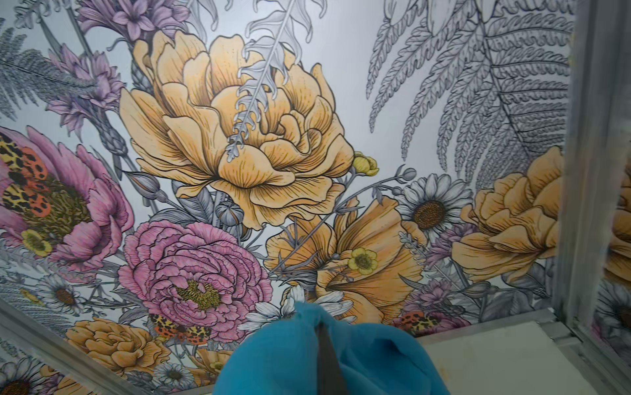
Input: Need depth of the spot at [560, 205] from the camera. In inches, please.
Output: 14.2 in
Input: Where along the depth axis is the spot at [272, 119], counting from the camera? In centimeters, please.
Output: 32.5 cm
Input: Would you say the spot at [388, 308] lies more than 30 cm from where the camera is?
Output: Yes
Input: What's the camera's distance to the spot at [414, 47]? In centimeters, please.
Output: 27.4 cm
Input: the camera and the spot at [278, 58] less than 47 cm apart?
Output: Yes
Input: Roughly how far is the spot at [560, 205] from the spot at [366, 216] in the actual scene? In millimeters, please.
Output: 312 mm
